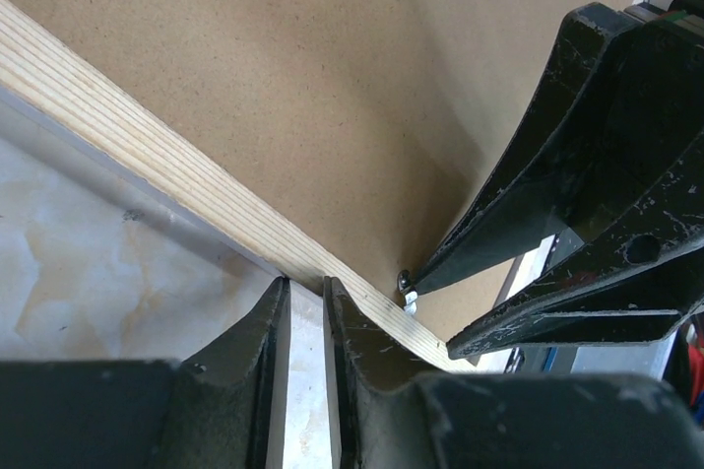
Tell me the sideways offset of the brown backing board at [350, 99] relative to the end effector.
right: 16 mm
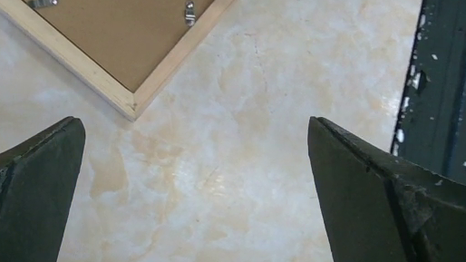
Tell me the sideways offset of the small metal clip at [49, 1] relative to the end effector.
left: 116 mm
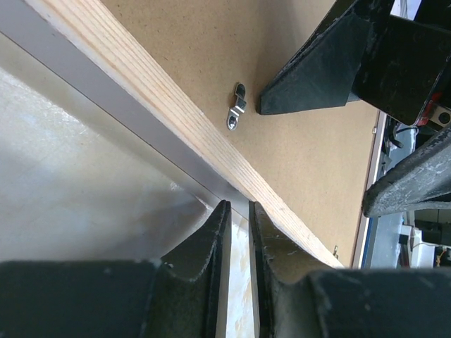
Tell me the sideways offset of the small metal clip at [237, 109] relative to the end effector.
left: 1 mm
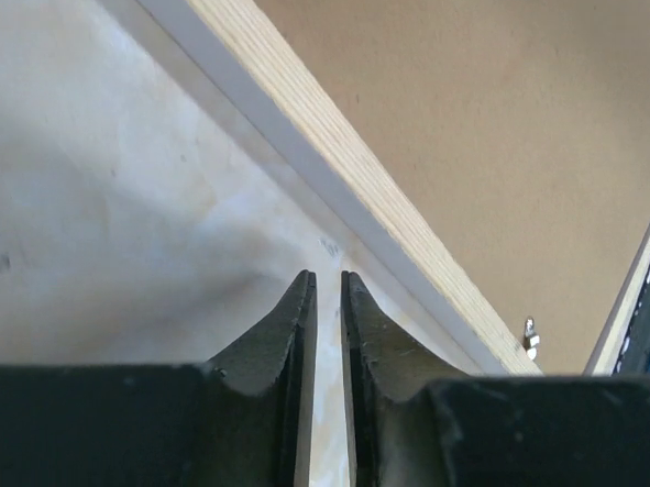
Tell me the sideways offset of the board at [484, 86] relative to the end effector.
right: 64 mm
